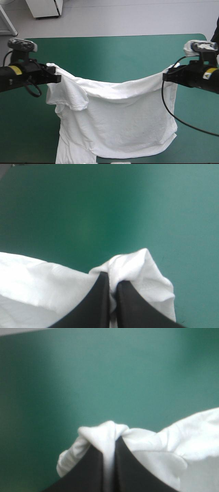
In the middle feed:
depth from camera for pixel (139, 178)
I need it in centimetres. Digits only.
59.4

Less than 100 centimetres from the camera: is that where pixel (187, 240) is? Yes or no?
yes

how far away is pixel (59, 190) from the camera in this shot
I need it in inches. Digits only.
26.6

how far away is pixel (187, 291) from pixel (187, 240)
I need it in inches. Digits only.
5.2

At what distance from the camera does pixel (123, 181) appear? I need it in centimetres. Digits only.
60.8

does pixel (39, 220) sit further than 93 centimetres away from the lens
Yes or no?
no

